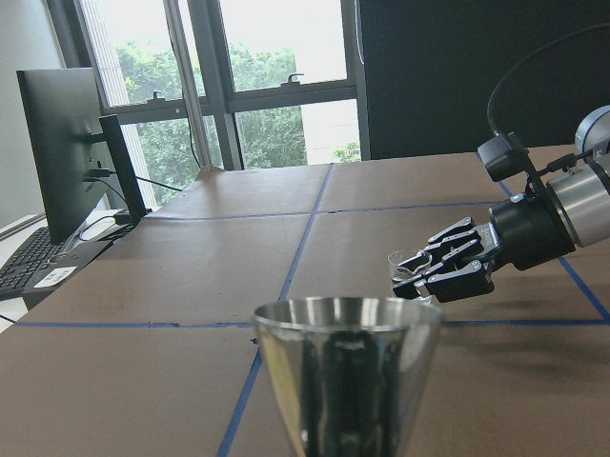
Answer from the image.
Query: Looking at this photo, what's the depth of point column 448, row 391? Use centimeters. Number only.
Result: 43.6
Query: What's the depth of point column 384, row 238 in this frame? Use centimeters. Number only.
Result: 78.4
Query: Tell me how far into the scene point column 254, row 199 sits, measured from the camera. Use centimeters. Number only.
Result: 107.2
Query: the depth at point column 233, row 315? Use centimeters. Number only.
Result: 61.1
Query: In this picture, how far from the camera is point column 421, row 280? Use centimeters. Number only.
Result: 48.7
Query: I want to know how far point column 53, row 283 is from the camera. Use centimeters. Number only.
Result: 85.3
